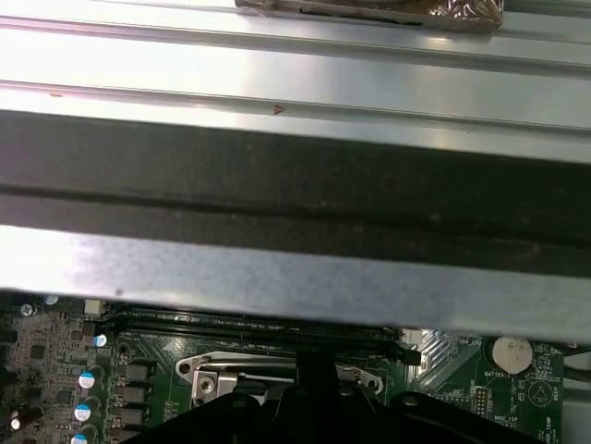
Input: Which lies at the greater depth: pixel 118,368 or pixel 260,113?
Output: pixel 260,113
Input: What is the depth value of pixel 210,392? Give it in centimeters.
Output: 17.7
Input: What's the depth of pixel 585,89 in this frame? Give it in centimeters.
Output: 21.7
Input: the depth at pixel 23,103? Give it in centimeters.
Output: 21.7
